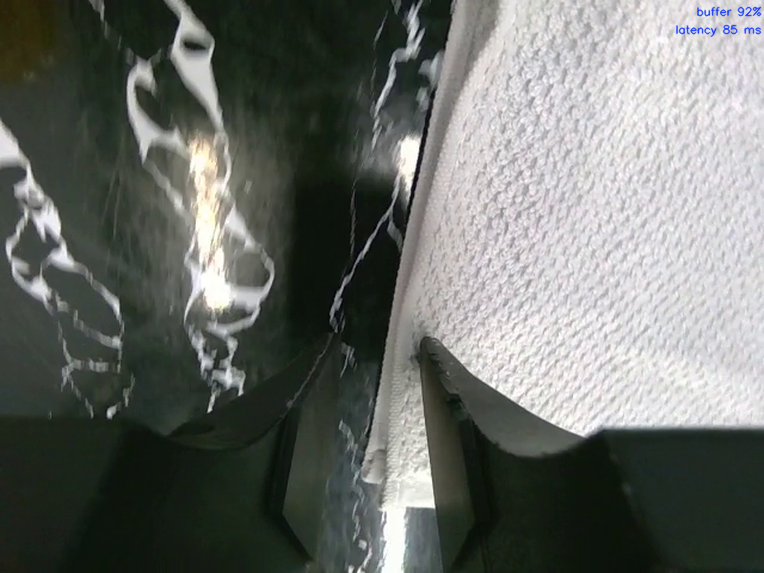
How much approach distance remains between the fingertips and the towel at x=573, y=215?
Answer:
3 centimetres
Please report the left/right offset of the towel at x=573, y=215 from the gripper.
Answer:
Right 6 centimetres
